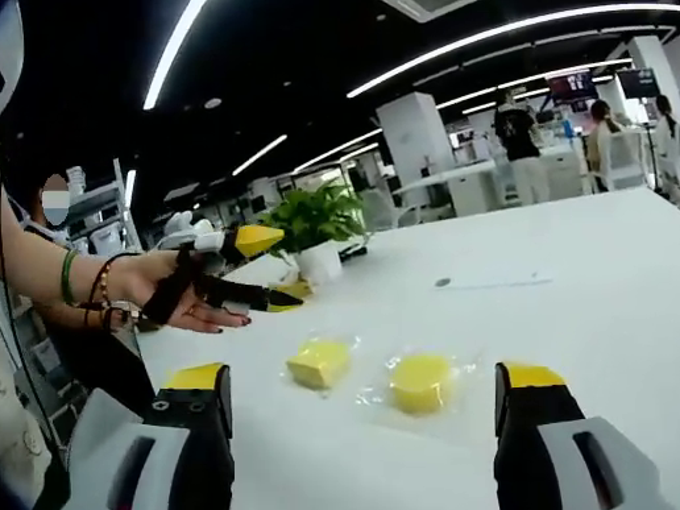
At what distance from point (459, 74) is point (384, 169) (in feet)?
9.060

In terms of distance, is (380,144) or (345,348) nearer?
(345,348)

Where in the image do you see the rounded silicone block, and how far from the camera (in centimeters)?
(422, 381), 29.6 centimeters

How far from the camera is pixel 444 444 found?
228 mm

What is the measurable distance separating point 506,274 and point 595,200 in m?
0.567

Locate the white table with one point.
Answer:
(625, 316)

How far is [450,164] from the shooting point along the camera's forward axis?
5293 mm

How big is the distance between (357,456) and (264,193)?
18.386 ft

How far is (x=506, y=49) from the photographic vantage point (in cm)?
337.3

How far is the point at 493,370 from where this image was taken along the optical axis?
0.973 ft

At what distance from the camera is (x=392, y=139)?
556.3cm

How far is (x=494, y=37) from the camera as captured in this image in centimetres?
300.4

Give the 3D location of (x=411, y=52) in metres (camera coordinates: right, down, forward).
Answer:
(0.978, -2.935, 3.139)

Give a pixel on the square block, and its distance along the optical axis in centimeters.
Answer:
[319, 361], 41.2 centimeters

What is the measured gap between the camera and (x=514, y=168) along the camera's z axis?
2257 mm

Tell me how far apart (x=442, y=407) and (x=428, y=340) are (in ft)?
0.499

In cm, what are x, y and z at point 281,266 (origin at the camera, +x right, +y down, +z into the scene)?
(-31.4, 6.4, 146.7)

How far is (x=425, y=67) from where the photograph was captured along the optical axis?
13.569 ft

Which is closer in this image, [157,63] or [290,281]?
[290,281]
